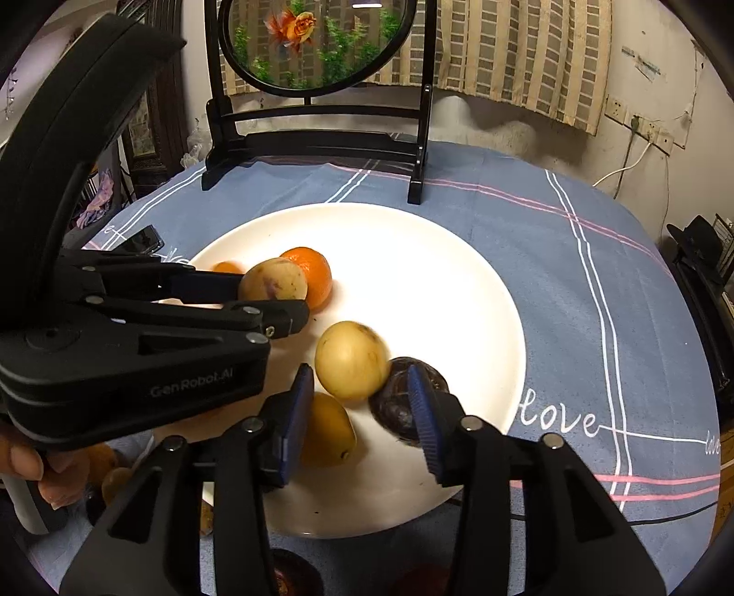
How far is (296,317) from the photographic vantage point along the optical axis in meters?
0.140

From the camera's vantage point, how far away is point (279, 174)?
0.377 meters

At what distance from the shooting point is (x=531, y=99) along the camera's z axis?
53.1 centimetres

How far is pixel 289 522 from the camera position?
3.57 inches

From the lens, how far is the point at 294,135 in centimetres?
37.3

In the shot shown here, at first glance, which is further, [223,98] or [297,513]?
[223,98]

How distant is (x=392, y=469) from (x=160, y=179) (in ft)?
5.570

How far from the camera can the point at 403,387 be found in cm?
13.7

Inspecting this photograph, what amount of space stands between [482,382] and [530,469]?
0.303 ft

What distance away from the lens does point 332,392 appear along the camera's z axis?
0.437 feet

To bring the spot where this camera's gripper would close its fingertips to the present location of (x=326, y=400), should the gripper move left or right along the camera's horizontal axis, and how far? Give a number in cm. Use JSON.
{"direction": "left", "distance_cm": 1.8}

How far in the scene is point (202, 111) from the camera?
105.5 cm

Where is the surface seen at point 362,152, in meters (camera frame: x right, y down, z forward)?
(-0.001, -0.210, 0.366)

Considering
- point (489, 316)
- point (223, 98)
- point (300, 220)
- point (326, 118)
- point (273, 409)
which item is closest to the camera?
point (273, 409)

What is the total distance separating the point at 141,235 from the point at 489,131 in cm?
100.1

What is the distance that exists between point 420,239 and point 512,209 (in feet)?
0.543

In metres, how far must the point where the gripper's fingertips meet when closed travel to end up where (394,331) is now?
0.065

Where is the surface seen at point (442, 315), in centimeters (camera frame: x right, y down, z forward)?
(5.6, 1.2, 19.4)

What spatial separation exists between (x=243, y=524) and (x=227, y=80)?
1383mm

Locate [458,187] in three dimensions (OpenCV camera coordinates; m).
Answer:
(0.128, -0.150, 0.343)

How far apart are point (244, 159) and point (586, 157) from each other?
1.033 meters

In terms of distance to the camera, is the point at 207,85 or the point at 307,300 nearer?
the point at 307,300

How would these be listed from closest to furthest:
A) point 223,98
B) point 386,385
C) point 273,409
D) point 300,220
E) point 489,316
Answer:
1. point 273,409
2. point 386,385
3. point 489,316
4. point 300,220
5. point 223,98

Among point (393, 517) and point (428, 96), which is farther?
point (428, 96)

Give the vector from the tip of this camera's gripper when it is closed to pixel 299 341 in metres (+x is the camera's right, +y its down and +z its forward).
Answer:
(-0.044, -0.008, 0.056)

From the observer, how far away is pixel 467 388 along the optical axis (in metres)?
0.154

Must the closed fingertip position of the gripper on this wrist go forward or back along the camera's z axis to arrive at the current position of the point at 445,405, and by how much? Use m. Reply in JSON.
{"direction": "back", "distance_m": 0.040}
